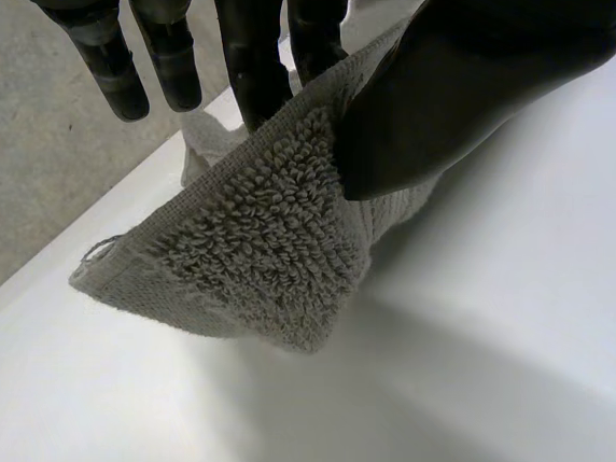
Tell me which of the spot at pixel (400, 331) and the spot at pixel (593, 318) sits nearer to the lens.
spot at pixel (593, 318)
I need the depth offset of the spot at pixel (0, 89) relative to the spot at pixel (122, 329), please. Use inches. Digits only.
6
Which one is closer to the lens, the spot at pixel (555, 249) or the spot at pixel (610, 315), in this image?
spot at pixel (610, 315)
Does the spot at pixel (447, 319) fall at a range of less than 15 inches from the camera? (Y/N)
Y
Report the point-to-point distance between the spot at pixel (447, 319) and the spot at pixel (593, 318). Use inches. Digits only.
3
